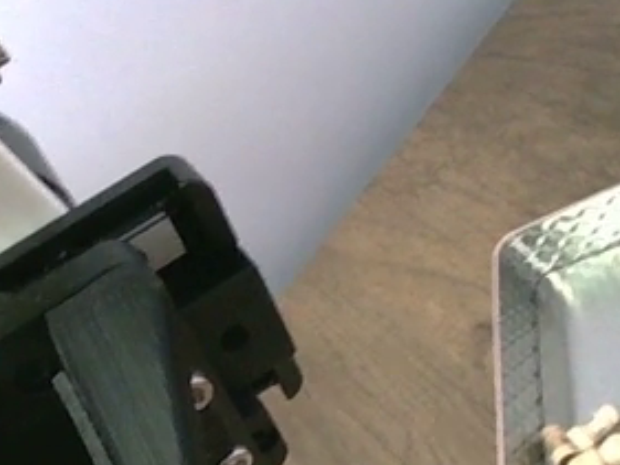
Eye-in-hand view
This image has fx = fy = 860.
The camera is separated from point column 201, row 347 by 174 mm.
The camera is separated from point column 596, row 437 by 438 mm.
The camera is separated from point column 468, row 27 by 812 mm.
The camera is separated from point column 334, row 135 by 786 mm.
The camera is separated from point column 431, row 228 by 644 mm.
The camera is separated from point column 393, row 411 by 563 mm.
